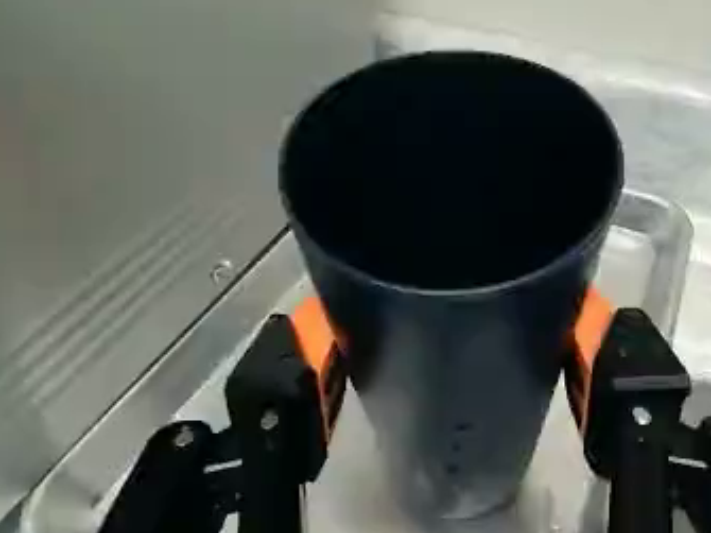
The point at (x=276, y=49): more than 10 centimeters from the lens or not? yes
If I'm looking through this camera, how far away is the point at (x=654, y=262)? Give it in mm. The point at (x=654, y=262) appears at a camera distance of 296 millimeters.
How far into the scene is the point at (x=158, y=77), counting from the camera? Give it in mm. The distance between the lens and the point at (x=158, y=77) is 227 millimeters.
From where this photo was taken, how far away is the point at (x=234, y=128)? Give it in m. The estimated depth of the point at (x=234, y=128) from the camera is 0.272 meters.
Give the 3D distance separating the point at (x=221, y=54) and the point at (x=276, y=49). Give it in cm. As the crow flies, the point at (x=221, y=54) to the point at (x=276, y=49) is 3.7 centimeters.
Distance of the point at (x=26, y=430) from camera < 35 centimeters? yes
